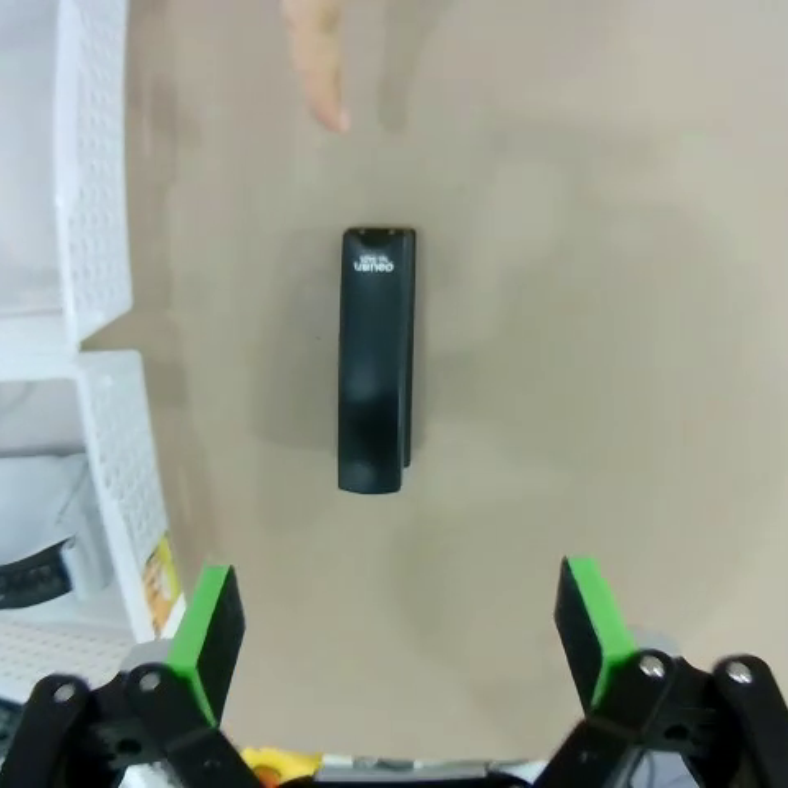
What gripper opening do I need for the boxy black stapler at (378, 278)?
I'd say 3 cm.

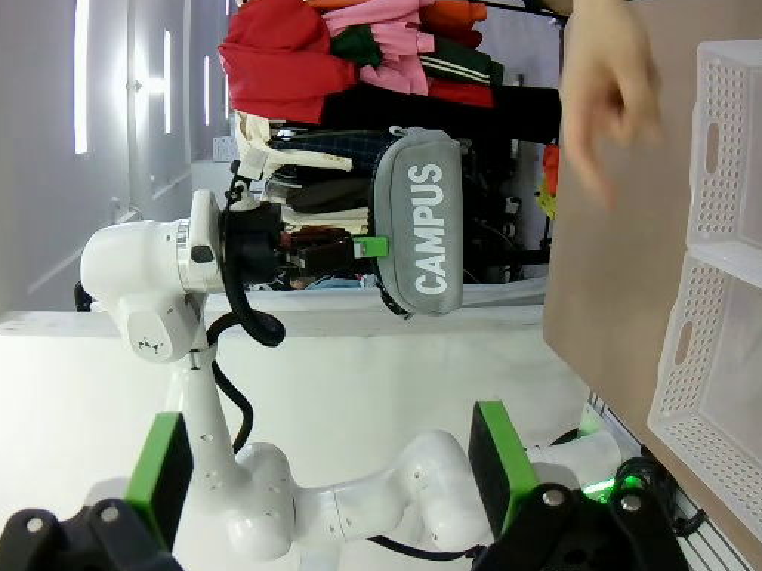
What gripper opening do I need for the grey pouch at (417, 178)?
I'd say 10 cm.

